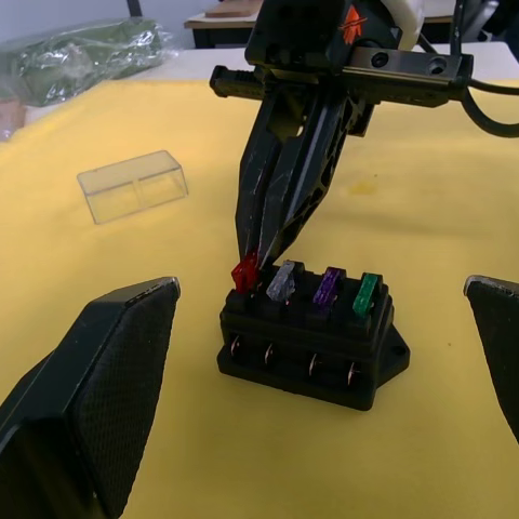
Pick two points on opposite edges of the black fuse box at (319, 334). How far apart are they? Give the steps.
Actual size: about 7.5 cm
Endpoints: (221, 317), (409, 350)
Apparent size = sqrt((409 - 221)^2 + (350 - 317)^2) = 191 px
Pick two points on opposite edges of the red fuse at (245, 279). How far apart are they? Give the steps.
Actual size: about 1.4 cm
Endpoints: (244, 258), (246, 292)
Apparent size = sqrt((246 - 244)^2 + (292 - 258)^2) = 34 px
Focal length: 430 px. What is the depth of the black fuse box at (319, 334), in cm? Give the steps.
Distance from the camera = focal length * actual size / apparent size = 430 * 7.5 / 191 = 16.9 cm
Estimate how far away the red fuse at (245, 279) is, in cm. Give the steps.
Distance from the camera = focal length * actual size / apparent size = 430 * 1.4 / 34 = 17.7 cm
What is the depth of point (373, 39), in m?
0.17
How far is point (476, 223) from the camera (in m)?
0.24
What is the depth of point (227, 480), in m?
0.14
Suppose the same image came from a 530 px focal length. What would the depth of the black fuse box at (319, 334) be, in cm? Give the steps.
Distance from the camera = focal length * actual size / apparent size = 530 * 7.5 / 191 = 20.8 cm
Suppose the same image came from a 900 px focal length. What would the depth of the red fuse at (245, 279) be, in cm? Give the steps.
Distance from the camera = focal length * actual size / apparent size = 900 * 1.4 / 34 = 37.1 cm
